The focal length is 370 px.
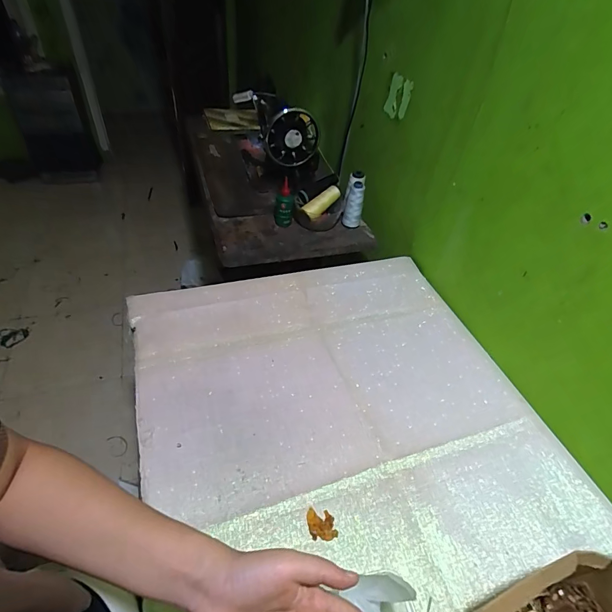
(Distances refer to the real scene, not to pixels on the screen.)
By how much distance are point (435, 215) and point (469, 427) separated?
0.413 meters

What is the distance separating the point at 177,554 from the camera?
0.937ft

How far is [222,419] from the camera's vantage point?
1.838 ft

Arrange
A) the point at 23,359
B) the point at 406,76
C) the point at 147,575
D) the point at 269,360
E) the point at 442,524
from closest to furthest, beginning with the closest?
1. the point at 147,575
2. the point at 442,524
3. the point at 269,360
4. the point at 406,76
5. the point at 23,359

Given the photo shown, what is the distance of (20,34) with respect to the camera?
1994 mm

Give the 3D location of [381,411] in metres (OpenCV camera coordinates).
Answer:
(0.118, 0.165, 0.586)

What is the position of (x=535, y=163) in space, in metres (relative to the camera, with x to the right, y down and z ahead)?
(0.332, -0.206, 0.539)

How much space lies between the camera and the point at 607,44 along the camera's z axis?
425 millimetres

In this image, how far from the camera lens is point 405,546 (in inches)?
18.03

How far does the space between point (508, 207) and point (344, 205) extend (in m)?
0.395

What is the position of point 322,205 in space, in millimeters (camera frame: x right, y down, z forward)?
(38, -239, 888)

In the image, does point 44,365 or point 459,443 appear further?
point 44,365

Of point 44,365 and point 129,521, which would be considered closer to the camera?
point 129,521

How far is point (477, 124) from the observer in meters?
0.615

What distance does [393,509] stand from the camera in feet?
1.598

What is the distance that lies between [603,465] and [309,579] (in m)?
0.493

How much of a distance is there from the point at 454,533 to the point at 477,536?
0.095ft

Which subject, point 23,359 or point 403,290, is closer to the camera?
point 403,290

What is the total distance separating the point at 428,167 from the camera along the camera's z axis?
76.9 cm

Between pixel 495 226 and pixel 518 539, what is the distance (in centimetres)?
45.9

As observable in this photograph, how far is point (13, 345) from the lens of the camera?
56.82 inches

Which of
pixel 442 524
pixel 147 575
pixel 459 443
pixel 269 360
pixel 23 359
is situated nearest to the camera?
pixel 147 575

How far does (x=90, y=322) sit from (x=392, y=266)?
1315 mm
